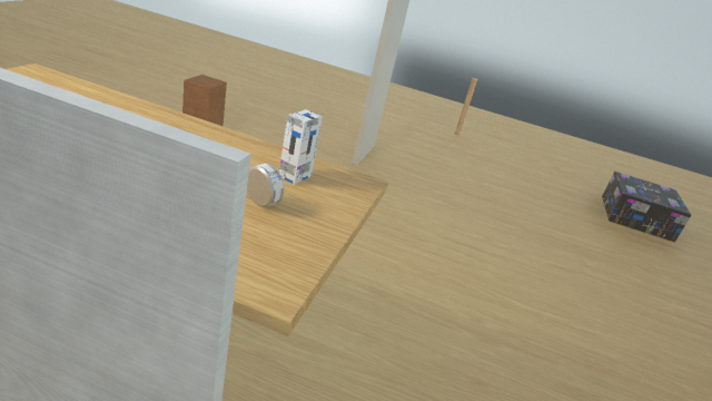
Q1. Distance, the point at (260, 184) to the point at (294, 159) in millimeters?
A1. 141

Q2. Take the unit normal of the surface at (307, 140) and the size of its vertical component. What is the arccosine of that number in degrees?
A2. 89

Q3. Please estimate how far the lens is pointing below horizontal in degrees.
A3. 28

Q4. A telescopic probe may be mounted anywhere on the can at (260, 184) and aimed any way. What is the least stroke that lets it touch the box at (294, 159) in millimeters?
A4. 98

